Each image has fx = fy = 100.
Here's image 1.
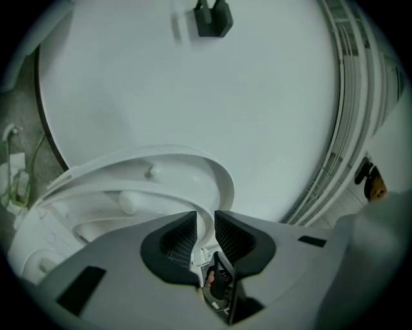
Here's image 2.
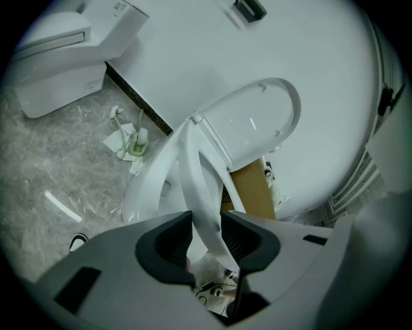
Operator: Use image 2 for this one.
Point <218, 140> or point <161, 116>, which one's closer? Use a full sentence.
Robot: Looking at point <161, 116> and point <218, 140>, the camera sits closer to point <218, 140>.
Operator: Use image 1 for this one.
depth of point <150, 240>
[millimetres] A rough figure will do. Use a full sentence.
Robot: Along the camera's viewing axis, point <150, 240> is 50 millimetres out.
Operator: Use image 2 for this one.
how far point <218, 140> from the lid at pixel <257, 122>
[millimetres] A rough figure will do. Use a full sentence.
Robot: The segment joining point <218, 140> and the lid at pixel <257, 122> has a length of 230 millimetres.
